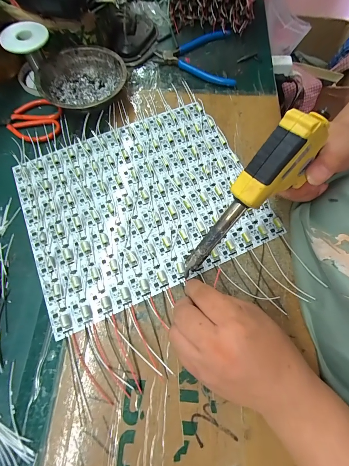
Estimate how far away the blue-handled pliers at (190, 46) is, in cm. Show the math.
Edges: (154, 52), (235, 85)
Real size across the view ~ 15.3 cm
Size in the image = sqrt((235 - 154)**2 + (85 - 52)**2) = 87 px
Focal length ~ 230 px
Distance = focal length * real size / size in the image = 230 * 15.3 / 87 = 40.4 cm
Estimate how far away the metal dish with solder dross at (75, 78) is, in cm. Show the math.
Edges: (35, 77), (126, 77)
Real size across the view ~ 14.0 cm
Size in the image = 126 - 35 = 91 px
Distance = focal length * real size / size in the image = 230 * 14.0 / 91 = 35.4 cm
